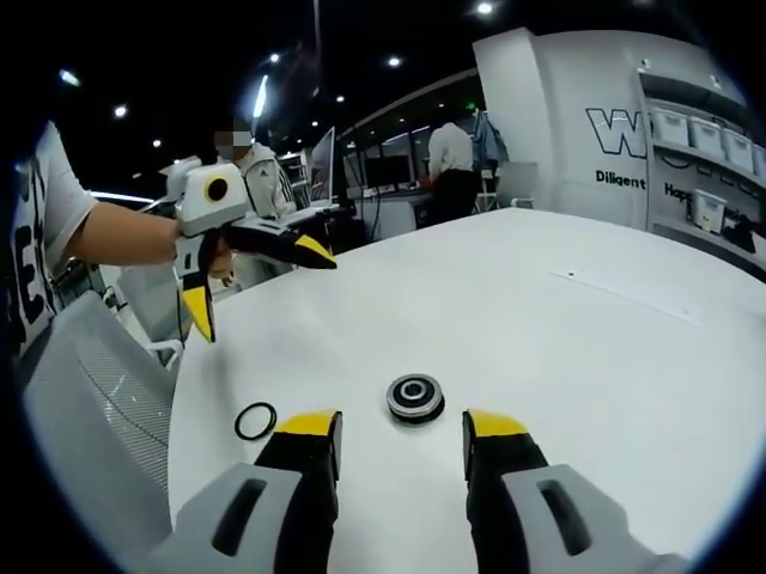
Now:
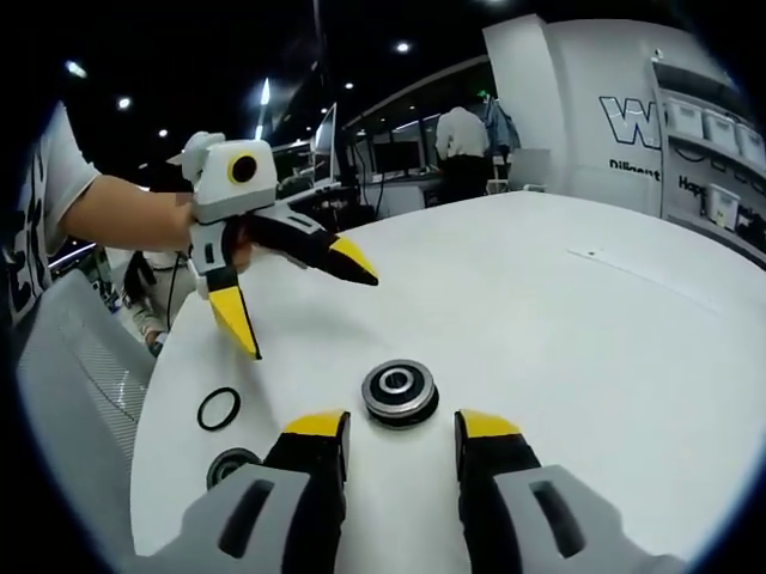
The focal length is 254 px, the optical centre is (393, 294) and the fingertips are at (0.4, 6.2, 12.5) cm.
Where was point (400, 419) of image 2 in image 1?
[415, 418]
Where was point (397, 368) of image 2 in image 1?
[414, 381]
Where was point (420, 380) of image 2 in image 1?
[431, 390]
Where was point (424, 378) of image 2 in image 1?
[434, 388]
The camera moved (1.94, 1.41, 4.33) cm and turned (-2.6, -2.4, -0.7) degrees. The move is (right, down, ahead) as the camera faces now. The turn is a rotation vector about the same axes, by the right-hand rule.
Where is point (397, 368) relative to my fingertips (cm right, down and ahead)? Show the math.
Match in image 1: (414, 381)
Lens distortion: small
With the camera's turn undone = (414, 381) rotated by (2.6, 2.4, 0.7) degrees = (423, 369)
Parallax in x = 423 − 397 = 26 px
Pixels from centre = 423 − 393 = 30 px
Depth = (focal length × move right − pixels from centre × move ahead) ÷ parallax = (254 × 1.94 − 30 × 4.33) ÷ 26 = (492.76 − 129.9) ÷ 26 = 362.86 ÷ 26 = 14.0 cm
Right of the camera = (x − centre x) × depth ÷ focal length = (397 − 393) × 14.0 ÷ 254 = 0.2 cm
Down from the camera = (y − centre y) × depth ÷ focal length = (368 − 294) × 14.0 ÷ 254 = 4.1 cm
Offset = (right, down, depth) − fingertips = (0.2, 4.1, 14.0) − (0.4, 6.2, 12.5) = (-0.2, -2.1, 1.5) cm
Between the fingers? no
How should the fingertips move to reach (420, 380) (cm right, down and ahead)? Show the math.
Match in image 1: (431, 390)
Lens distortion: small
With the camera's turn undone = (431, 390) rotated by (2.6, 2.4, 0.7) degrees = (440, 378)
Parallax in x = 440 − 420 = 20 px
Pixels from centre = 440 − 393 = 47 px
Depth = (focal length × move right − pixels from centre × move ahead) ÷ parallax = (254 × 1.94 − 47 × 4.33) ÷ 20 = (492.76 − 203.51) ÷ 20 = 289.25 ÷ 20 = 14.5 cm
Right of the camera ≈ 1.6 cm
Down from the camera ≈ 5.1 cm
Offset = (right, down, depth) − fingertips = (1.6, 5.1, 14.5) − (0.4, 6.2, 12.5) = (1.2, -1.1, 2.0) cm
Between the fingers? no
